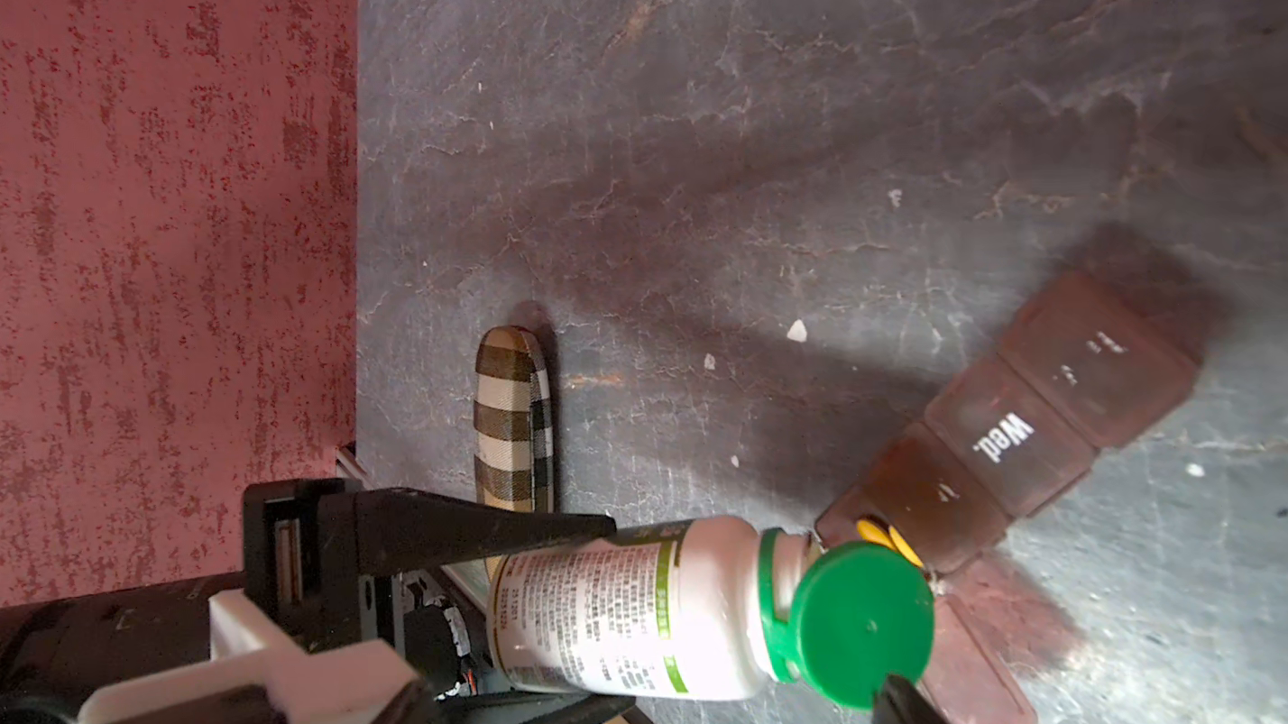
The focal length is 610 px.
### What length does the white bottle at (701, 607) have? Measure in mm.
130mm.

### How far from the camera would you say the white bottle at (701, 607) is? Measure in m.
0.168m.

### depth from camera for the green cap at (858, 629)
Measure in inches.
6.2in.

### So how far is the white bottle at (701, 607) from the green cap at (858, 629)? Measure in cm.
4.1cm.

